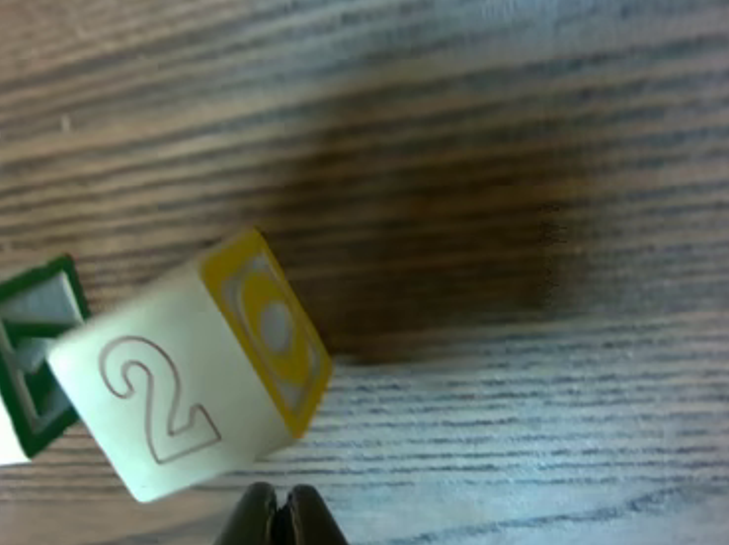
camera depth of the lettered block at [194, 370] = 3.5 inches
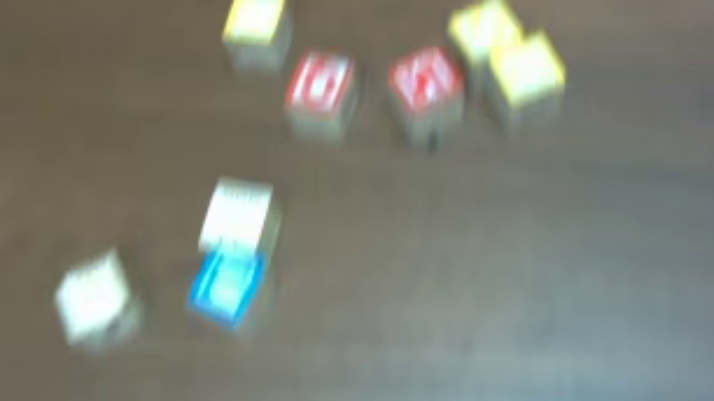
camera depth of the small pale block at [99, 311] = 14.8 inches
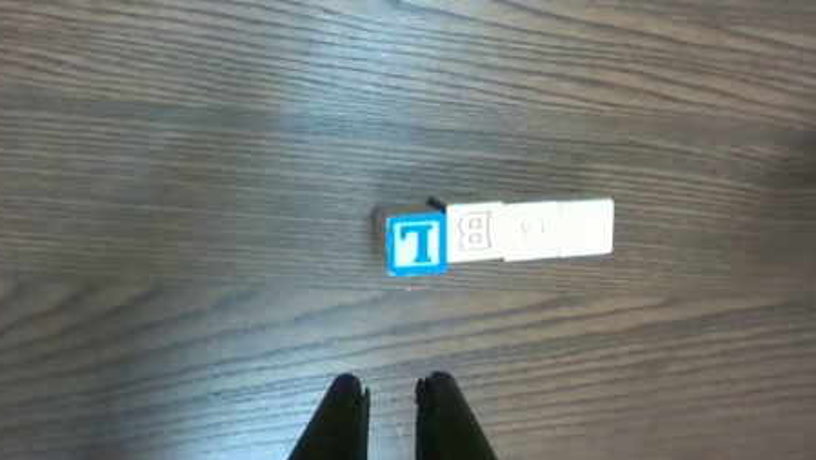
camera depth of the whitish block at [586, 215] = 12.0 inches
